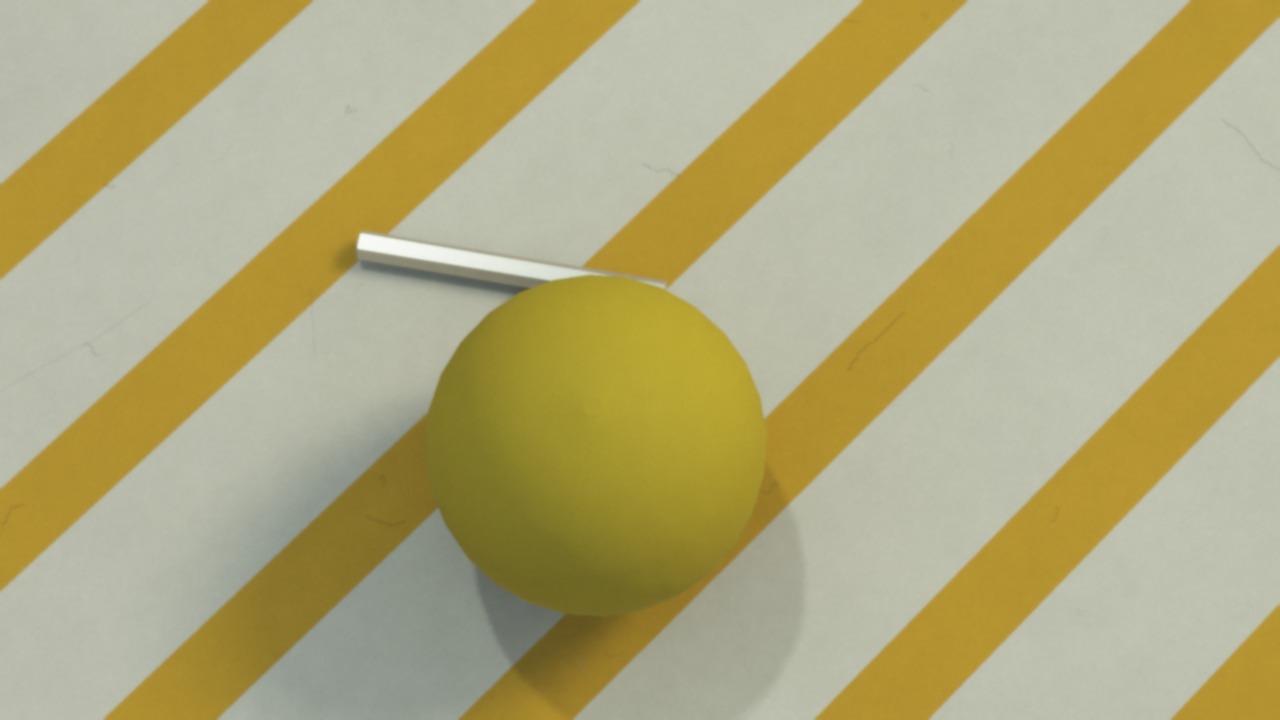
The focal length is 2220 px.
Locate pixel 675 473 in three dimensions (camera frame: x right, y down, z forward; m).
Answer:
(0.005, 0.014, 0.283)

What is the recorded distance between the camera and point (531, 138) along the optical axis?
13.36 inches

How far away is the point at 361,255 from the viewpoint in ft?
1.09

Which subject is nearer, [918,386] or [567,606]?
[567,606]

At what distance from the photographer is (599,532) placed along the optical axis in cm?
28.3

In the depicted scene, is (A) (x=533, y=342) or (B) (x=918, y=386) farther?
(B) (x=918, y=386)

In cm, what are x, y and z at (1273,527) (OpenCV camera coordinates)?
(9.2, 2.4, 32.4)

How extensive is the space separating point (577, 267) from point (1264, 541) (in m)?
0.11

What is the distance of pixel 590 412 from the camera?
0.28 meters

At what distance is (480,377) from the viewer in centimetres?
28.8

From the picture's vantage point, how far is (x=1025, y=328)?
0.33 meters

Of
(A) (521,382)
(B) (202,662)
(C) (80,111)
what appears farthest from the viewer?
(C) (80,111)

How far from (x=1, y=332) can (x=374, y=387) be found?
57 millimetres

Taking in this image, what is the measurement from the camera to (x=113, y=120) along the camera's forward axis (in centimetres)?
34.0

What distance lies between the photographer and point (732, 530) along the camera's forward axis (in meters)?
0.29

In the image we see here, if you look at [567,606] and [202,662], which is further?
[202,662]

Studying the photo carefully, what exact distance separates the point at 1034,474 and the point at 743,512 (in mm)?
54

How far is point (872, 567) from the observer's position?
0.32 m

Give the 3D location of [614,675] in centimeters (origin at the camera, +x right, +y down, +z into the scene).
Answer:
(-0.4, 4.5, 31.9)

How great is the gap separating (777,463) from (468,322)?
51mm

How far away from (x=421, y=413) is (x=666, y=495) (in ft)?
0.19

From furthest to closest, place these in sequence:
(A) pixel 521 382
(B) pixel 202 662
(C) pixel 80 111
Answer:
(C) pixel 80 111 > (B) pixel 202 662 > (A) pixel 521 382
